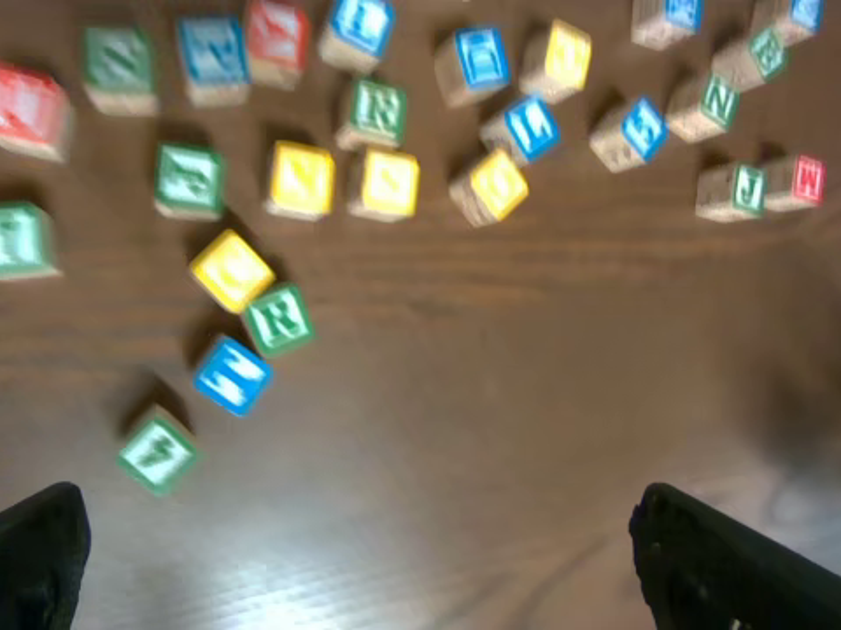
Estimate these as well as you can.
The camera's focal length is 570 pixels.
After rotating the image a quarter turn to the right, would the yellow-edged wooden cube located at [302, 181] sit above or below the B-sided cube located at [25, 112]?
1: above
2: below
2
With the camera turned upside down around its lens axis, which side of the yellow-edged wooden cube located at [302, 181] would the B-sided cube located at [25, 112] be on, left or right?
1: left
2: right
2
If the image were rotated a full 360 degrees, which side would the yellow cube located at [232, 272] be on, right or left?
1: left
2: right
1
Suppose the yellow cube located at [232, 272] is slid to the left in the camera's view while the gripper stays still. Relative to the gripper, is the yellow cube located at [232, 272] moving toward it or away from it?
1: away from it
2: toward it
1
